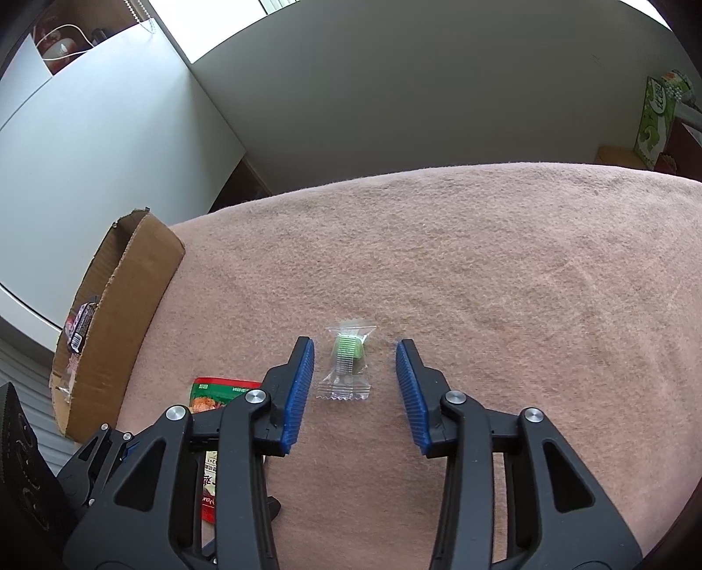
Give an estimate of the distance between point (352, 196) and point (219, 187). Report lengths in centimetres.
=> My estimate is 53.5 cm.
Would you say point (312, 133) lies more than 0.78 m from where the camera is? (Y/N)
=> N.
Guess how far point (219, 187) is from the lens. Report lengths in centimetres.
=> I'd estimate 58.0 cm.
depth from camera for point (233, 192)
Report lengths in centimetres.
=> About 72.0 cm.
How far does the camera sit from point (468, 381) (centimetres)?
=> Looks like 10.5 cm.
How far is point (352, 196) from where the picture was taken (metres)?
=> 0.189 m, roughly.
